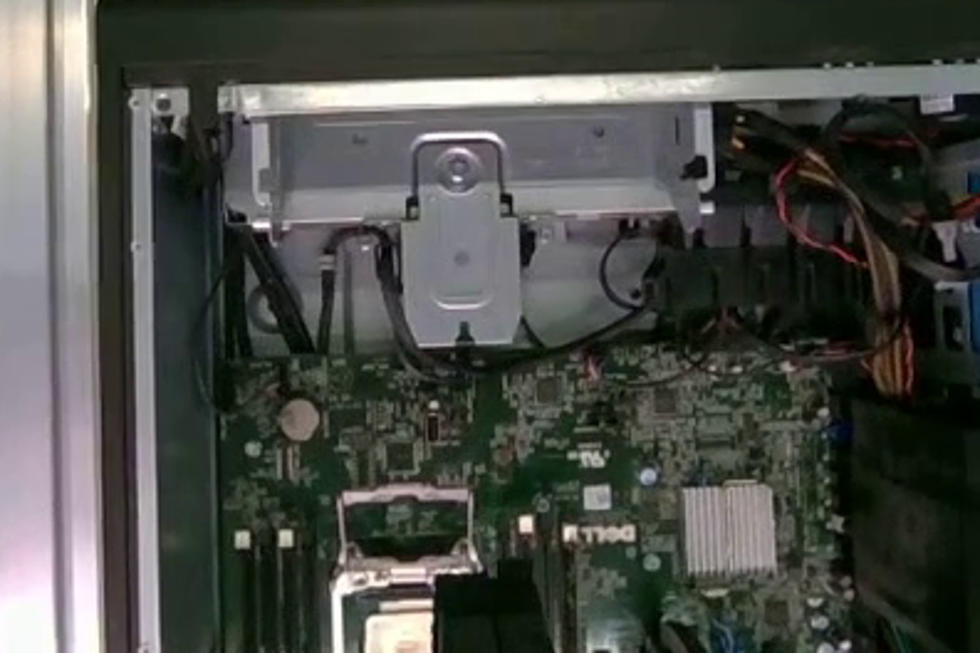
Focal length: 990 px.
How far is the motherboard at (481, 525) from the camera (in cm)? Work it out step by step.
Real span ≈ 30.5 cm
Endpoints: (225, 516), (840, 539)
Span in the image = √((840 - 225)² + (539 - 516)²) = 615 px
Distance = focal length · real span / span in the image = 990 · 30.5 / 615 = 49.1 cm
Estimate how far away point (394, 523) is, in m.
0.483
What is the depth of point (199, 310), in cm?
44.7
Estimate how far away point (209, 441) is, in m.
0.472
